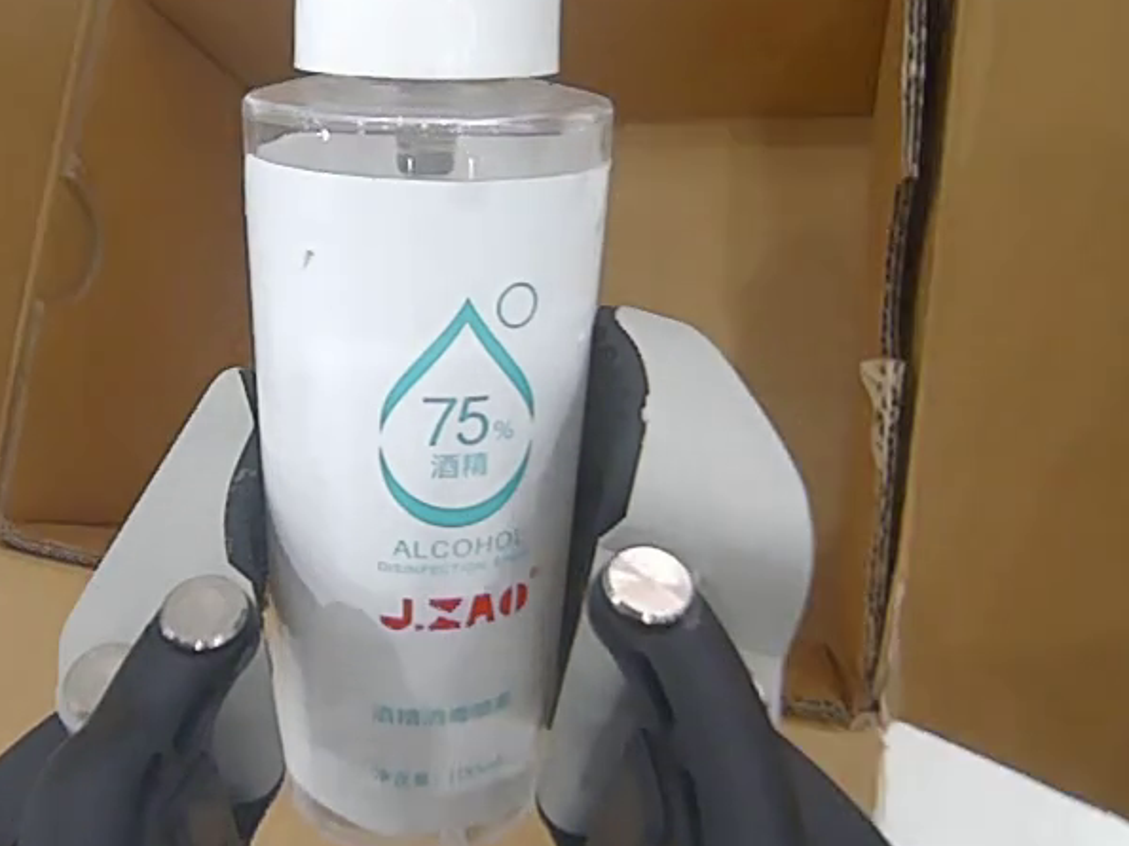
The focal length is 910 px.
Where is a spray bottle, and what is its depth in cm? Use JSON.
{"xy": [422, 179], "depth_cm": 8.1}
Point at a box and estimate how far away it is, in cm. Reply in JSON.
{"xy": [1054, 173], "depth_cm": 18.6}
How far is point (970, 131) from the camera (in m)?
0.220
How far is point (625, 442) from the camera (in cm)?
9.4
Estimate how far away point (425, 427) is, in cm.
8.9
